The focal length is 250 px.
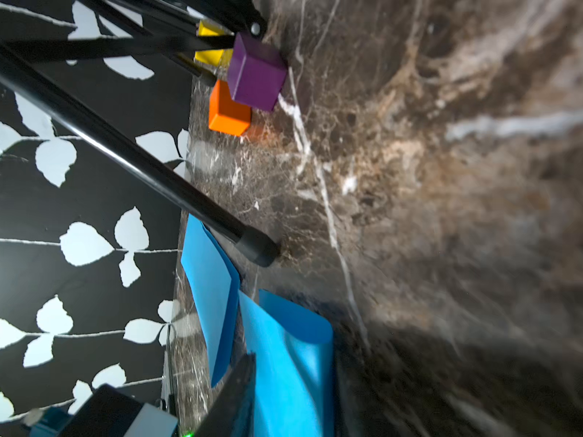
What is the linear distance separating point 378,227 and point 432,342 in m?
0.04

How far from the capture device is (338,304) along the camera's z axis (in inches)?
4.16

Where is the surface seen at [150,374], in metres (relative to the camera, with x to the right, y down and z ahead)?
(-0.412, 0.426, 0.705)

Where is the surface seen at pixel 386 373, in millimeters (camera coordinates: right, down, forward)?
(32, 50, 83)

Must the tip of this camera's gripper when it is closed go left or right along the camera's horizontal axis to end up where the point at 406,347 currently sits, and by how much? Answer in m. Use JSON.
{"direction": "right", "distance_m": 0.037}

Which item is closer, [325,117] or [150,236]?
[325,117]

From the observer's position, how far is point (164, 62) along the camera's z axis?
21.73 inches

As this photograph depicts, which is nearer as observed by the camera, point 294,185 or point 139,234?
point 294,185

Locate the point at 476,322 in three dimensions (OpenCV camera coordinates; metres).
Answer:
(0.047, 0.025, 0.062)

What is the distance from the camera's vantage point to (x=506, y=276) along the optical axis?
5.8 cm

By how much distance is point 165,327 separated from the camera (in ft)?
2.28

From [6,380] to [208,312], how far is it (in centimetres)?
67.0

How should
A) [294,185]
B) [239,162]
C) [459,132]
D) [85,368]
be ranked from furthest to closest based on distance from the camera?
[85,368] > [239,162] > [294,185] > [459,132]

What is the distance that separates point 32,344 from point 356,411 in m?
0.82

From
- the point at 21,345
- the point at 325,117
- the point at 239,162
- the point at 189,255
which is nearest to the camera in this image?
the point at 325,117

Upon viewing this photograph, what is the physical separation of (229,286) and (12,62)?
175mm

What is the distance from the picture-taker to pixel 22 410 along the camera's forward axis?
1.877 ft

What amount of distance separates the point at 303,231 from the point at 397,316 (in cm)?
6.4

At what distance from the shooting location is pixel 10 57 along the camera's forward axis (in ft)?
0.34

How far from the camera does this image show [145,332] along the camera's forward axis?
672 mm

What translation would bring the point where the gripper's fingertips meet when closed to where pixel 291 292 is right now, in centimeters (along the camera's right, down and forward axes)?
(0.0, -1.3, 4.5)

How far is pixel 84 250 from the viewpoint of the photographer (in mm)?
564

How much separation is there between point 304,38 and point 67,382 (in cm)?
88.2

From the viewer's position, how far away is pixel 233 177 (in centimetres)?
24.4

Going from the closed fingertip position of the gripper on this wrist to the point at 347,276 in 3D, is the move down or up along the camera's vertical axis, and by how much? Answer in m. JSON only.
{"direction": "up", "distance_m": 0.030}

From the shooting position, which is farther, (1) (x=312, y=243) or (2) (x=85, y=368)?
(2) (x=85, y=368)

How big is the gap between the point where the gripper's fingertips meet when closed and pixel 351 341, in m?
0.03
